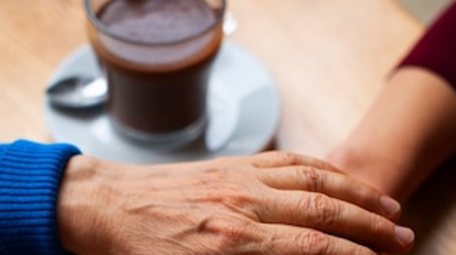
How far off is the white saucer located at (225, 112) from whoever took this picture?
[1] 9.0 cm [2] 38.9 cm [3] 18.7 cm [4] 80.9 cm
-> 4
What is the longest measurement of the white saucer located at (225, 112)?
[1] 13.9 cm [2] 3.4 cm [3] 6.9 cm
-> 1
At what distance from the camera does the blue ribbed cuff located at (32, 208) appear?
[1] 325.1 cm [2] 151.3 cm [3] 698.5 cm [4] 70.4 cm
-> 4
